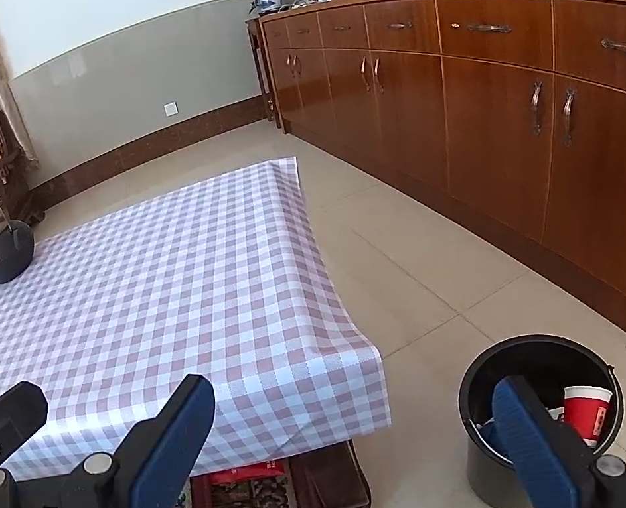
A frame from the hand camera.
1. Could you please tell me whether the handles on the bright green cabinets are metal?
The cabinets are actually brown wood rather than bright green, and their handles do look metallic.
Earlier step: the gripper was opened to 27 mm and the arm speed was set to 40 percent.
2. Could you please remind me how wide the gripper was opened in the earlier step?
The gripper was opened to 27 mm.
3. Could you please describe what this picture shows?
Dark gripper fingers are in view in a room with a table under a checked cloth, a row of brown wooden cabinets, and a black bin holding a red and white cup.
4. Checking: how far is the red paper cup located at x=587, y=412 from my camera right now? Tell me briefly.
Roughly 42.3 centimeters from the viewpoint.
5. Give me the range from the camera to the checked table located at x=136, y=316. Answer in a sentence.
The depth is 45.3 centimeters.
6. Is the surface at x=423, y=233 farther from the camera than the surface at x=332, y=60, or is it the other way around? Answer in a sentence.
That would be the surface at x=332, y=60.
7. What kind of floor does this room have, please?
The floor is covered in beige tiles.
